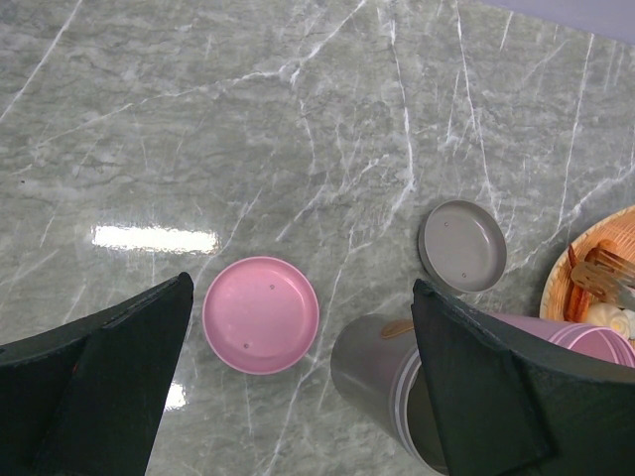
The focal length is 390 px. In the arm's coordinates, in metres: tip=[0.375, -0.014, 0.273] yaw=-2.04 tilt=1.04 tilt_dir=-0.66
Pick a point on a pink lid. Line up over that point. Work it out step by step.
Pink lid: at (261, 309)
Where the gripper would land: (234, 288)
Error right in the image ≈ 0.027 m
Error up in the image ≈ -0.021 m
Image right, in the arm's axes = (cos(yaw), sin(yaw)) = (cos(-2.04), sin(-2.04)) = (-0.452, -0.892)
Image up, in the arm's axes = (-sin(yaw), cos(yaw)) = (0.892, -0.452)
Move = error right × image right + error up × image up = 0.027 × (-0.452, -0.892) + (-0.021) × (0.892, -0.452) = (-0.031, -0.015) m
Goal = tip + move = (0.375, -0.014) + (-0.031, -0.015) = (0.344, -0.029) m
Distance to move = √((-0.031)² + (-0.015)²) = 0.034 m
Lined up already (within 0.02 m)? 0.034 ≥ 0.02, so no
